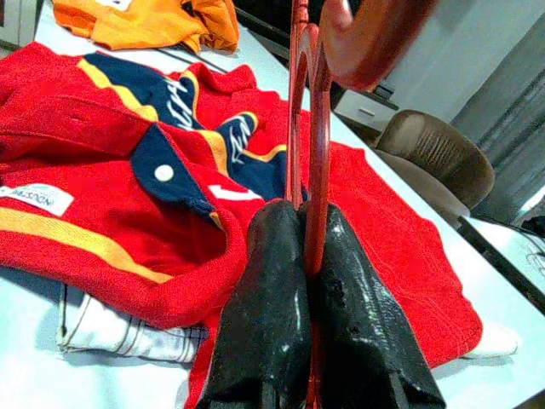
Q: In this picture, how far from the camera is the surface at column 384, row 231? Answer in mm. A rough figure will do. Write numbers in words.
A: Four hundred fifty-nine millimetres.
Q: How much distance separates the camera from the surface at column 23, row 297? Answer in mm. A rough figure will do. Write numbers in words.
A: Two hundred seven millimetres.
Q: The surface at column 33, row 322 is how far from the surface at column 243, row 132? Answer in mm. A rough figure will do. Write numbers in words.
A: Two hundred sixty-three millimetres.
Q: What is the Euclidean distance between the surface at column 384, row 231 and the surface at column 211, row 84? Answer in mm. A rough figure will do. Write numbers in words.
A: Three hundred sixty-four millimetres.
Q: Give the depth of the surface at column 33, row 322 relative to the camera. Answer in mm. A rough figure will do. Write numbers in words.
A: One hundred ninety-nine millimetres.
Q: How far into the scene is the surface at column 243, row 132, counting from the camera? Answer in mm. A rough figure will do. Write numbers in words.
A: Three hundred ninety-one millimetres.
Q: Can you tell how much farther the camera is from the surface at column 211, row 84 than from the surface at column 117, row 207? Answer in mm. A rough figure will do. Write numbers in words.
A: Three hundred thirty-two millimetres.
